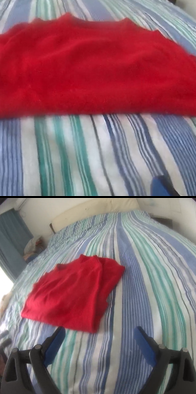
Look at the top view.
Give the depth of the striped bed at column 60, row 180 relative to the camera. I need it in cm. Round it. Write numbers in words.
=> fourteen centimetres
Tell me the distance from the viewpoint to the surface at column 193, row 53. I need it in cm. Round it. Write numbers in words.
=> forty-one centimetres
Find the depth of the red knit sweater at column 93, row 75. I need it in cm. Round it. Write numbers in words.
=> twenty-three centimetres
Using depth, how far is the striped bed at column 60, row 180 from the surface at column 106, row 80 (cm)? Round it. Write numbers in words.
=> thirteen centimetres
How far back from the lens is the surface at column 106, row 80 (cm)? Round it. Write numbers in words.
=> twenty-three centimetres
